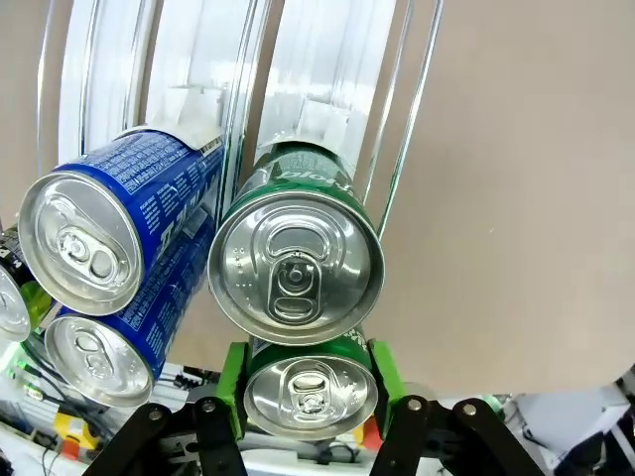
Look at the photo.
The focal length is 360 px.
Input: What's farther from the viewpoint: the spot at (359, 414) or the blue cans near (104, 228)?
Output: the spot at (359, 414)
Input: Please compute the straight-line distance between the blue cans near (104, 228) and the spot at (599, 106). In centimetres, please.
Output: 32.8 centimetres
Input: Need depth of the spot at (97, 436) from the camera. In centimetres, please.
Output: 55.2 centimetres
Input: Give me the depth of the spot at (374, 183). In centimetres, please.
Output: 23.7 centimetres
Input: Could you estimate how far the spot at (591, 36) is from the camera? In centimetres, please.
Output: 18.4 centimetres
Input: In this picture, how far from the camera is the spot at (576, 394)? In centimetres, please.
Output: 132.2 centimetres
